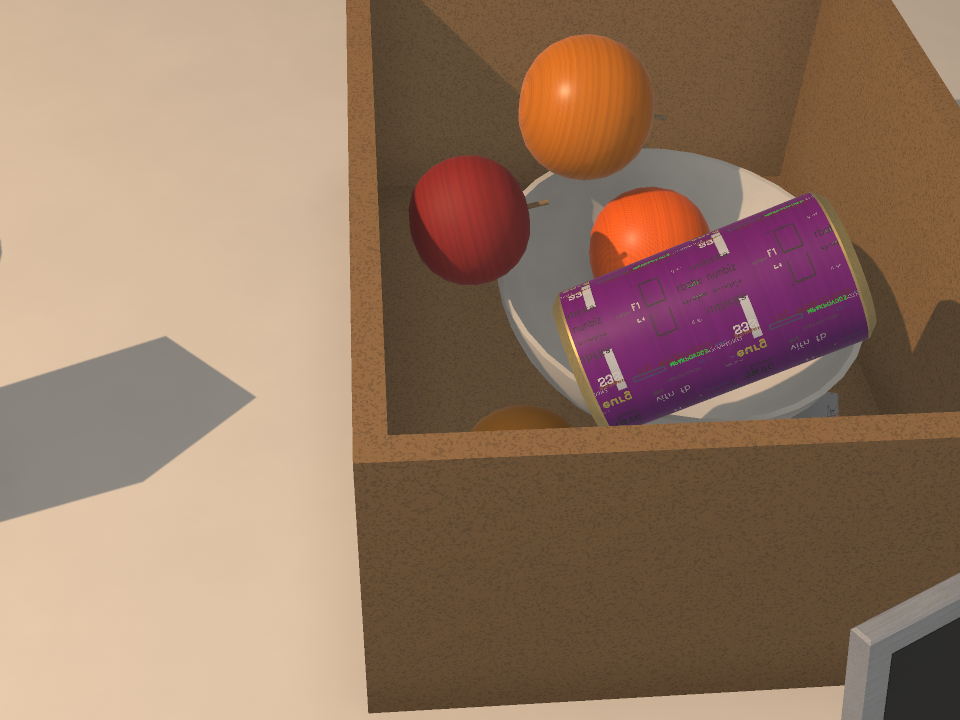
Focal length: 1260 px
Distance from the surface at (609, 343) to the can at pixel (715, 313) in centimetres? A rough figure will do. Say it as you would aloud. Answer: Four centimetres
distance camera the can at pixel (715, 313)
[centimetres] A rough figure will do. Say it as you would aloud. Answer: Fifty-one centimetres
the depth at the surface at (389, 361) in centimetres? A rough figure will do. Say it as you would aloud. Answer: Seventy-two centimetres
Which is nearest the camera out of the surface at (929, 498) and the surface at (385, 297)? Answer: The surface at (929, 498)
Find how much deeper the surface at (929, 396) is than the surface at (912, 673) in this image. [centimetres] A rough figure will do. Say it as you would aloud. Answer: Twenty-six centimetres
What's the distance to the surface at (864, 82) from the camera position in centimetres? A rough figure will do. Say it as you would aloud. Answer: Seventy-one centimetres
